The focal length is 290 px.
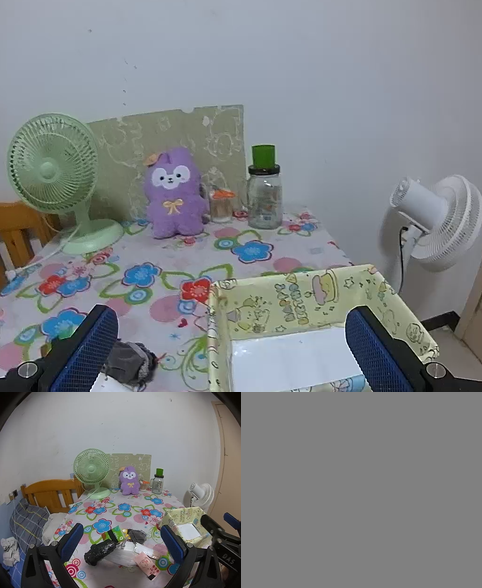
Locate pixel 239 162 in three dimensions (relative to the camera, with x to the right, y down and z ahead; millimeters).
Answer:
(-4, -89, 765)

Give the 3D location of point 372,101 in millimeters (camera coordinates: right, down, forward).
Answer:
(378, -278, 748)

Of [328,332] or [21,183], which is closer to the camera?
[328,332]

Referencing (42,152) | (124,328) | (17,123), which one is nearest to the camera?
(124,328)

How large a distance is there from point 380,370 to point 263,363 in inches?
10.04

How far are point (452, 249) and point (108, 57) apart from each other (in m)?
1.002

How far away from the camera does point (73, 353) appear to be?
6.9 centimetres

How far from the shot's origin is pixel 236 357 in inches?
11.79

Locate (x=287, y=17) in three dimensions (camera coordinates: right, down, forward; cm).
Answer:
(12.5, -47.6, 66.0)

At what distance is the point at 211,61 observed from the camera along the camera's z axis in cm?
68.0

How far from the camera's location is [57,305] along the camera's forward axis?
403mm

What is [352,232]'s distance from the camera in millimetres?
861

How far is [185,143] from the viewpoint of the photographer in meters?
0.736

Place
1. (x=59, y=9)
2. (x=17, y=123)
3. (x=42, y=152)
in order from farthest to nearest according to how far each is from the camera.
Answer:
(x=17, y=123)
(x=59, y=9)
(x=42, y=152)

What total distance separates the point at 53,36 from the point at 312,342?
0.917m

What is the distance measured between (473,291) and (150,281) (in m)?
1.358

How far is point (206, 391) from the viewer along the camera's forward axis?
26.2 centimetres

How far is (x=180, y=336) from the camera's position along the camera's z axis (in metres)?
0.350

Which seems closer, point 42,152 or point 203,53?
point 42,152

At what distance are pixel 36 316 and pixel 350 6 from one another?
3.392 ft

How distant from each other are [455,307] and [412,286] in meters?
0.422

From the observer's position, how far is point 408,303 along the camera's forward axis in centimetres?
101.0

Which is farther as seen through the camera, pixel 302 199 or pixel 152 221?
pixel 302 199
